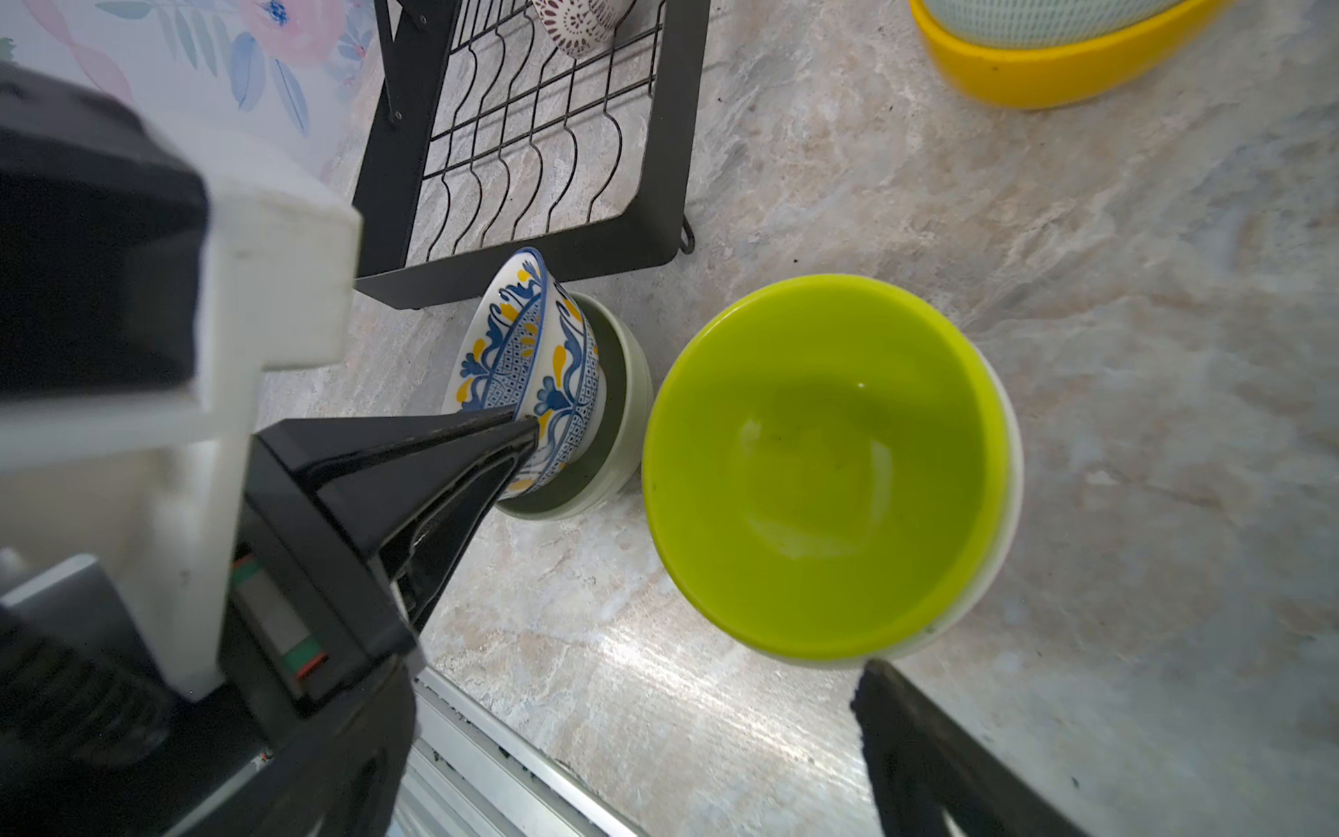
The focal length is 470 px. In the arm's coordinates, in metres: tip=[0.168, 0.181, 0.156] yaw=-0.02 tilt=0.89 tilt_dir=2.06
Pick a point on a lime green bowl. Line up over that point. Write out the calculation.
Lime green bowl: pixel (834, 475)
Going straight down, the gripper lands at: (753, 641)
Error right in the image ≈ 0.025 m
Error up in the image ≈ 0.055 m
Image right, in the arm's axes = (cos(yaw), sin(yaw)) = (cos(-0.02), sin(-0.02)) = (1.000, -0.020)
Image up, in the arm's axes = (-sin(yaw), cos(yaw)) = (0.020, 1.000)
Move = error right · image right + error up · image up = 0.025 · (1.000, -0.020) + 0.055 · (0.020, 1.000) = (0.026, 0.054) m
New position = tip + move = (0.168, 0.181) + (0.026, 0.054) = (0.194, 0.235) m
Length of the move = √(0.026² + 0.054²) = 0.060 m
Already lined up (within 0.02 m)? 0.060 ≥ 0.02, so no
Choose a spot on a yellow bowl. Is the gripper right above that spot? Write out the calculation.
Yellow bowl: pixel (1053, 77)
Going straight down, the gripper lands at: (753, 641)
Error right in the image ≈ 0.114 m
Error up in the image ≈ 0.182 m
Image right, in the arm's axes = (cos(yaw), sin(yaw)) = (cos(-0.02), sin(-0.02)) = (1.000, -0.020)
Image up, in the arm's axes = (-sin(yaw), cos(yaw)) = (0.020, 1.000)
Move = error right · image right + error up · image up = 0.114 · (1.000, -0.020) + 0.182 · (0.020, 1.000) = (0.118, 0.180) m
New position = tip + move = (0.168, 0.181) + (0.118, 0.180) = (0.286, 0.361) m
Length of the move = √(0.118² + 0.180²) = 0.215 m
Lined up (within 0.02 m)? 0.215 ≥ 0.02, so no
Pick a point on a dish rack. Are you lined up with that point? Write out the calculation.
Dish rack: pixel (527, 146)
Going straight down, the gripper lands at: (753, 641)
Error right in the image ≈ -0.195 m
Error up in the image ≈ 0.338 m
Image right, in the arm's axes = (cos(yaw), sin(yaw)) = (cos(-0.02), sin(-0.02)) = (1.000, -0.020)
Image up, in the arm's axes = (-sin(yaw), cos(yaw)) = (0.020, 1.000)
Move = error right · image right + error up · image up = -0.195 · (1.000, -0.020) + 0.338 · (0.020, 1.000) = (-0.188, 0.342) m
New position = tip + move = (0.168, 0.181) + (-0.188, 0.342) = (-0.020, 0.523) m
Length of the move = √((-0.188)² + 0.342²) = 0.390 m
Lined up (within 0.02 m)? 0.390 ≥ 0.02, so no
